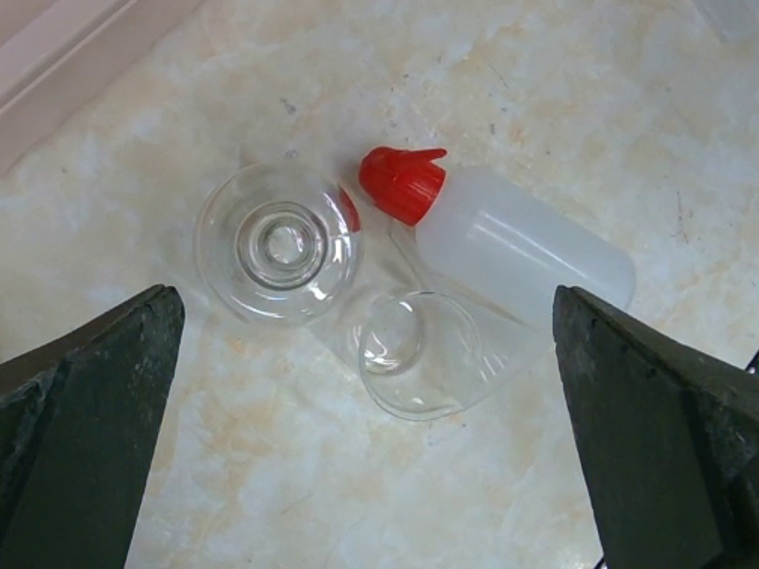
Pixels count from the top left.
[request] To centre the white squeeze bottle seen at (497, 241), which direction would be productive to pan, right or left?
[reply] Right
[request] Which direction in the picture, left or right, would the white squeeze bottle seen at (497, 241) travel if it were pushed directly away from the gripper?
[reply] Right
